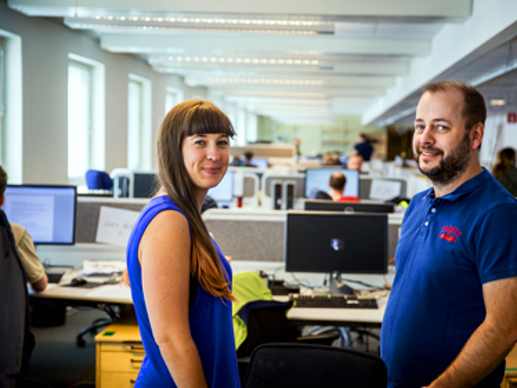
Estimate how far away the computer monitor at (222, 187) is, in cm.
500.8
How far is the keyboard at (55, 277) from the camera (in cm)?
265.4
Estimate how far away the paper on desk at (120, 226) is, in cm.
298.8
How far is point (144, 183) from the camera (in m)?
4.609
